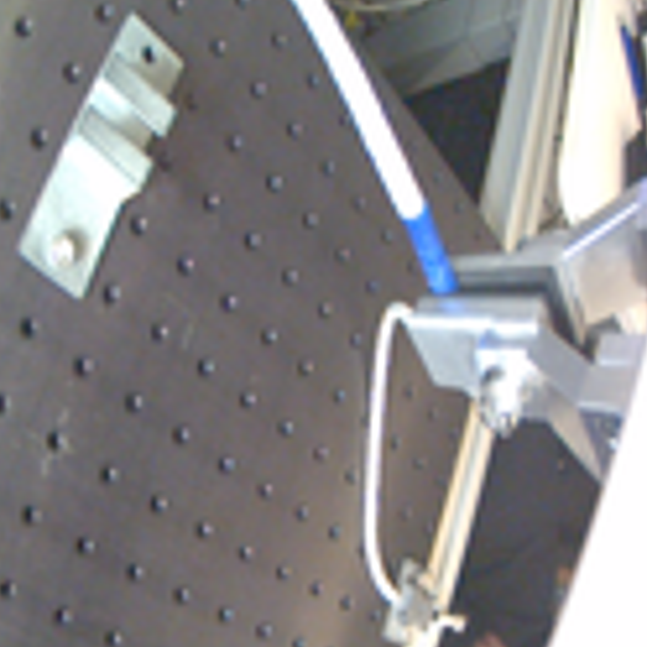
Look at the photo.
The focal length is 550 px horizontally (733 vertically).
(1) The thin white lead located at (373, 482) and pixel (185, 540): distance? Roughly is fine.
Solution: 10 cm
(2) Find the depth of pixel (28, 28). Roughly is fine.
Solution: 18 cm
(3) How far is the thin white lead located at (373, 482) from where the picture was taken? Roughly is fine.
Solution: 29 cm
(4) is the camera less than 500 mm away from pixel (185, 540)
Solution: Yes
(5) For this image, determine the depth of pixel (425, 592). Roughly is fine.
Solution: 32 cm
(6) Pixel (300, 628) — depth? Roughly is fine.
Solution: 27 cm
